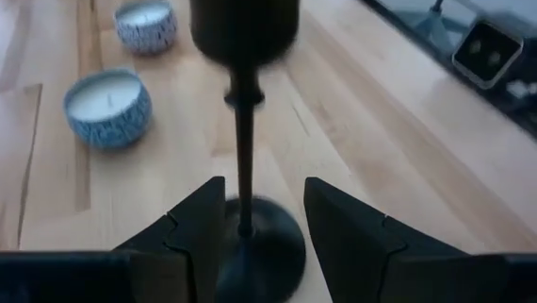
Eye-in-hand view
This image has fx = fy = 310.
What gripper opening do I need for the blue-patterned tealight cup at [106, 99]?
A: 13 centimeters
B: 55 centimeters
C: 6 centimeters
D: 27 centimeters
C
